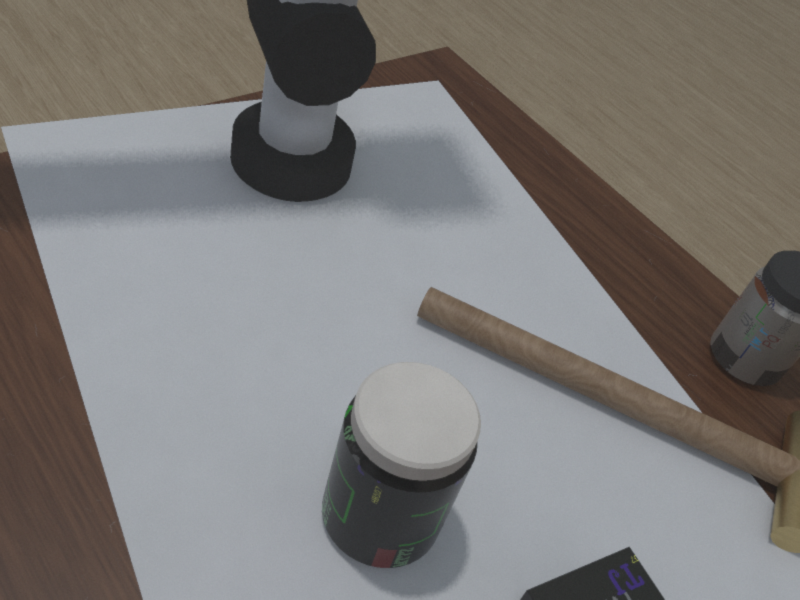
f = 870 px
Question: Determine the distance from the surface at (258, 176) to the jar at (399, 463). Reply in plain English.
Answer: Around 13.6 in, point to point.

Question: How far into the scene is the jar at (399, 463), counting from the camera? Reply in plain English.
Answer: That's 17.4 in.

Question: Checking: how far is the surface at (434, 74) from my camera right now? Reply in plain English.
Answer: I'd say 35.7 in.

Question: For my depth test, please say which of the surface at (127, 271) and the surface at (356, 403) is the farther object. Reply in plain English.
Answer: The surface at (127, 271) is further.

Question: Identify whichever of the surface at (372, 64) and the surface at (438, 20) lies farther from the camera. Reply in plain English.
Answer: The surface at (438, 20) is deeper.

Question: is the camera less than 50 in away from the surface at (451, 312)
Reply YES or NO.
Answer: YES

Question: Let me know the depth of the surface at (258, 176). Reply in plain English.
Answer: 28.0 in.

